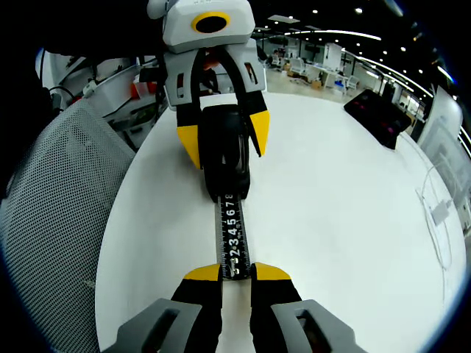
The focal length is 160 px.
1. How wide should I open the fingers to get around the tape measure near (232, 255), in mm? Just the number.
23
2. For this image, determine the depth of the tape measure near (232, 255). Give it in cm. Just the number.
12
